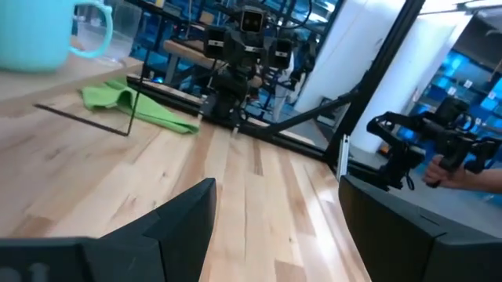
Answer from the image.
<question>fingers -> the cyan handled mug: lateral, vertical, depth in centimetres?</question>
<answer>19.4 centimetres to the left, 8.0 centimetres up and 13.8 centimetres forward</answer>
